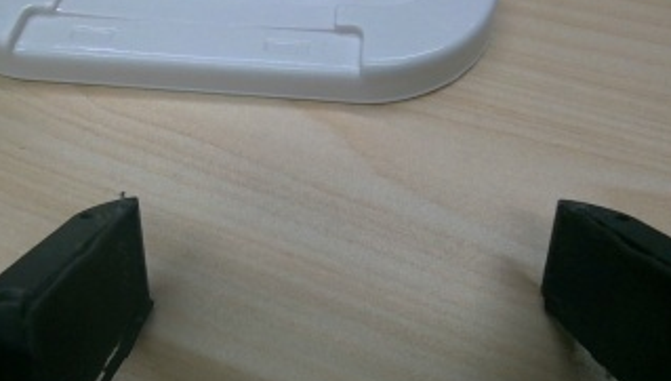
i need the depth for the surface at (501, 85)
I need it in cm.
13.1 cm
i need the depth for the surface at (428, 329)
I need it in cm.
9.8 cm
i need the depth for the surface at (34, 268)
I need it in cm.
5.8 cm
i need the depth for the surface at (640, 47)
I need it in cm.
14.1 cm
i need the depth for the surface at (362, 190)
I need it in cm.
11.3 cm
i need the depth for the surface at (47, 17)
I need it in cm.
12.0 cm
